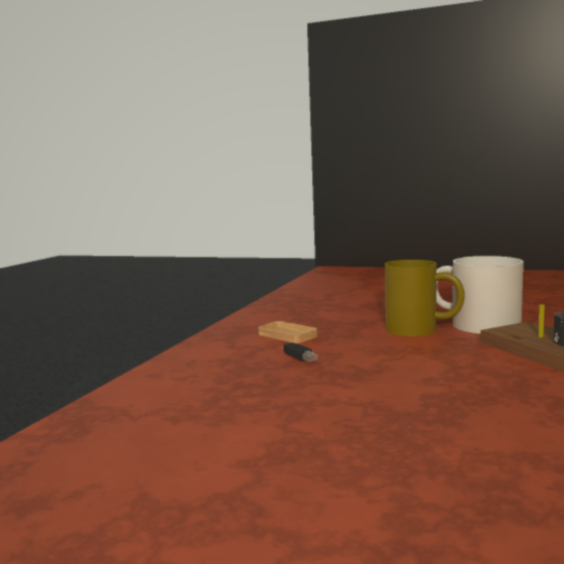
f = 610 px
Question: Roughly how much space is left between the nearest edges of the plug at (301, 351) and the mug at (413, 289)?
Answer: 0.143 metres

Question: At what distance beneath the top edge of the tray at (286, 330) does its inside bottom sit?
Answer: 0.008 metres

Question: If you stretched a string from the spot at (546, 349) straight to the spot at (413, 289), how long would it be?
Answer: 0.181 metres

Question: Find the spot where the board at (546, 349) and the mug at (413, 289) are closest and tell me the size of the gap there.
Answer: 0.049 metres

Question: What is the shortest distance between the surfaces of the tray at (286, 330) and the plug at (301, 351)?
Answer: 0.034 metres

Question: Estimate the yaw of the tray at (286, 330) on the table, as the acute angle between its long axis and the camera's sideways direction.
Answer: 44°

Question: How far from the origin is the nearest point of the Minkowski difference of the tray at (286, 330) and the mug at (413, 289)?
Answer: 0.095 metres

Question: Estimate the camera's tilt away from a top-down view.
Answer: 79°

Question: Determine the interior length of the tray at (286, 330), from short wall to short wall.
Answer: 0.071 metres

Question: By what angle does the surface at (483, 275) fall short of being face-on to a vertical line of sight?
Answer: 90°

